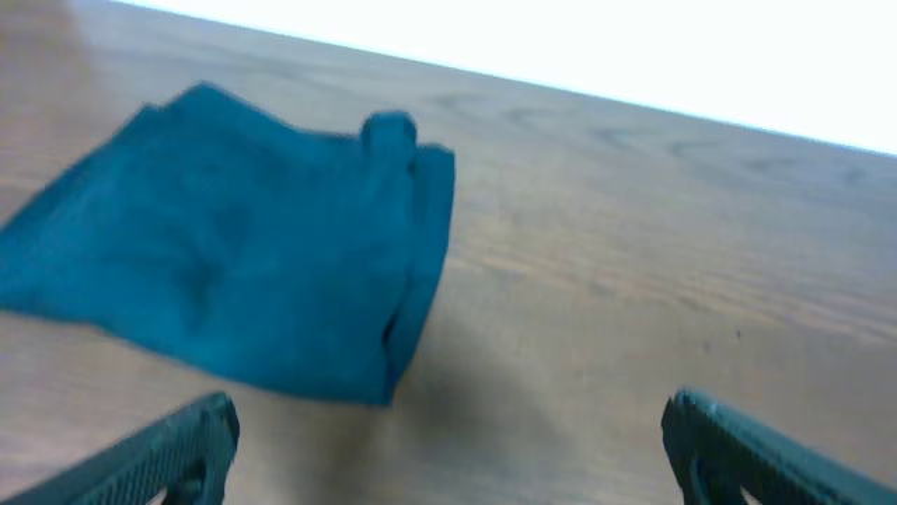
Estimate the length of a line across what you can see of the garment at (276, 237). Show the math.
Actual span: about 31.6 cm
Endpoints: (47, 188), (439, 273)
Span in pixels = sqrt((439 - 47)^2 + (273 - 188)^2) = 401 px
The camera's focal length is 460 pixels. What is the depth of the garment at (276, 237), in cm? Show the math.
Depth = focal length * actual span / span in pixels = 460 * 31.6 / 401 = 36.2 cm
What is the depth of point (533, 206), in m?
0.447
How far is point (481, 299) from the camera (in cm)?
36.4
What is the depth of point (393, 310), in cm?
29.5
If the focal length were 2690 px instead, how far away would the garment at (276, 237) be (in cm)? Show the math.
Depth = focal length * actual span / span in pixels = 2690 * 31.6 / 401 = 212.0 cm
